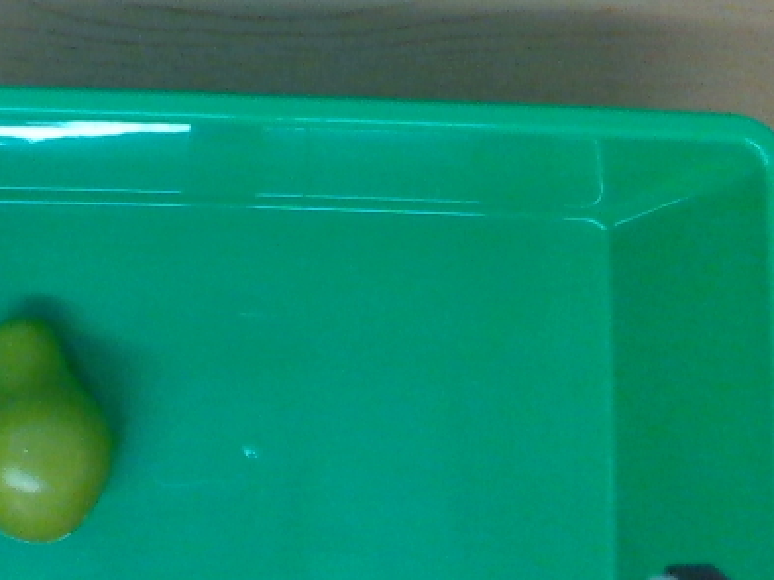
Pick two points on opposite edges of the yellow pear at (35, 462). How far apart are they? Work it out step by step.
Physical size ≈ 8.1 cm
Opposite edges: (18, 538), (62, 352)
Apparent size = √((62 − 18)² + (538 − 352)²) = 191 px
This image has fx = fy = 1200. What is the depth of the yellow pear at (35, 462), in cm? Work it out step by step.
Depth = focal length × physical size ÷ apparent size = 1200 × 8.1 ÷ 191 = 50.9 cm
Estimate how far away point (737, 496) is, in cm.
47.2
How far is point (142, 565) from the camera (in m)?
0.557
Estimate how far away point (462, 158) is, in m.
0.497
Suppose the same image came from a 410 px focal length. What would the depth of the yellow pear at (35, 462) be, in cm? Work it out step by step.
Depth = focal length × physical size ÷ apparent size = 410 × 8.1 ÷ 191 = 17.4 cm
